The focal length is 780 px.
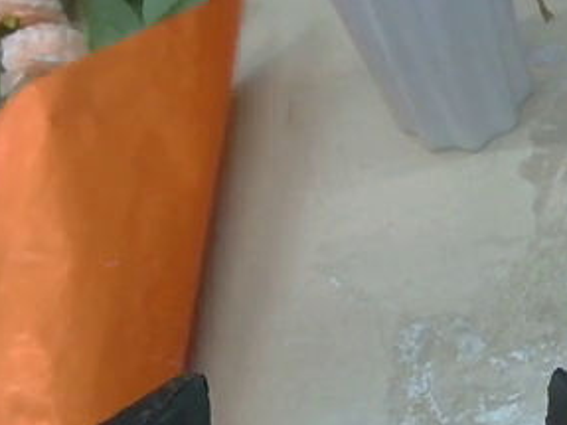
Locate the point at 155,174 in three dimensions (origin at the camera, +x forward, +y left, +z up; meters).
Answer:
(0.439, 0.068, 0.019)

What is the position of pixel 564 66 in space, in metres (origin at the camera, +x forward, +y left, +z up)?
(0.439, -0.161, 0.084)

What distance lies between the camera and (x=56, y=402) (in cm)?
40.7

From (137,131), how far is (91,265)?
76mm

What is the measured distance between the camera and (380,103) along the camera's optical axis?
0.481 meters

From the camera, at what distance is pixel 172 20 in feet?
1.494

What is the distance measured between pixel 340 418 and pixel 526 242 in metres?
0.138

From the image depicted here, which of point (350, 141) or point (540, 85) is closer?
point (540, 85)

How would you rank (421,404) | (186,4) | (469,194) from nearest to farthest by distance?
(421,404), (469,194), (186,4)

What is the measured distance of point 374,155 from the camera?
467 millimetres

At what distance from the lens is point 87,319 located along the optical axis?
0.416 m

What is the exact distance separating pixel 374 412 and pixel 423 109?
161mm

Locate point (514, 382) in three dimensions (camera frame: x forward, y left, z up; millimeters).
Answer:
(380, -118, -86)

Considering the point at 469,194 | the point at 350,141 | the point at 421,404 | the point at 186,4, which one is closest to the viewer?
the point at 421,404

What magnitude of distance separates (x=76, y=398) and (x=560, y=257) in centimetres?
26.1

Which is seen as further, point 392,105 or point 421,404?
point 392,105

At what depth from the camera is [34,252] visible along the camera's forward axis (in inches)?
17.00

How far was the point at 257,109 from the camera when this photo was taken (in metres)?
0.517

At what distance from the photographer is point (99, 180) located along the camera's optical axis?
0.430m

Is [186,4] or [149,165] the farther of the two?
[186,4]

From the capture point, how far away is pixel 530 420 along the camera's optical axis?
1.211ft

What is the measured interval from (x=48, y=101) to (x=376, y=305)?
0.201m

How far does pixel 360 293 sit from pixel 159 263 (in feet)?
0.364
